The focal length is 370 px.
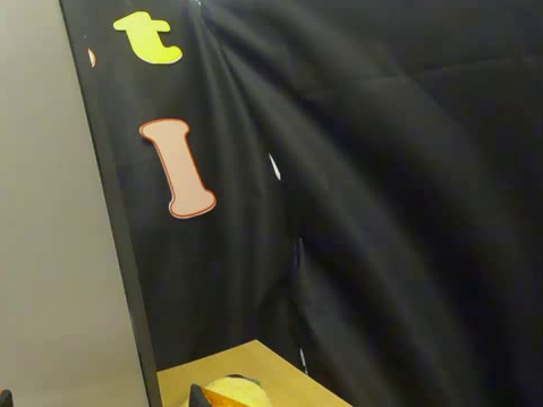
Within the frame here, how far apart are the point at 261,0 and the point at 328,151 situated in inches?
22.15

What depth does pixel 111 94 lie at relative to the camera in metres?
0.86

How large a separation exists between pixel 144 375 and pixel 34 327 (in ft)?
0.56

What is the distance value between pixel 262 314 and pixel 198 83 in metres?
0.84

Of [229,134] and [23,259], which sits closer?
[23,259]

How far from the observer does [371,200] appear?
3.005ft

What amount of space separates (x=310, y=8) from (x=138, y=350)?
99.9cm

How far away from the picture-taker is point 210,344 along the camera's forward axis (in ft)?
3.12

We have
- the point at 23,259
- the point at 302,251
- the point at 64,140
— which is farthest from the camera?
the point at 302,251

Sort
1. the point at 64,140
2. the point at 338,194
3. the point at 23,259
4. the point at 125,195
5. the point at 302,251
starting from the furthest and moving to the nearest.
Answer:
the point at 302,251 > the point at 338,194 > the point at 125,195 > the point at 64,140 > the point at 23,259

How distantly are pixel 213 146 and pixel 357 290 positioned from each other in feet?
2.04

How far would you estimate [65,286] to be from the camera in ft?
0.89

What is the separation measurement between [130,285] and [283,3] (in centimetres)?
99.3

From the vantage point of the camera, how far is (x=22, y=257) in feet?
0.77

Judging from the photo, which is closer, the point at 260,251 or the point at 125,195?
the point at 125,195

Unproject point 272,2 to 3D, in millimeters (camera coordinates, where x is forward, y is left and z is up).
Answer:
(968, -87, 680)

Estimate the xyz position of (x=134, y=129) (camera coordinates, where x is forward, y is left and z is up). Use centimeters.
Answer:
(87.9, 34.2, 22.4)

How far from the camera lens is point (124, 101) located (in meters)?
0.88

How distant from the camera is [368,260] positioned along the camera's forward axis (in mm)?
929

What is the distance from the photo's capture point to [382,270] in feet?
2.95

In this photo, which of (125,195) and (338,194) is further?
(338,194)

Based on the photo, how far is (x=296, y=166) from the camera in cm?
107.1

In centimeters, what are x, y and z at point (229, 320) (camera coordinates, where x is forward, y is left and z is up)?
(101.3, 10.6, -38.3)
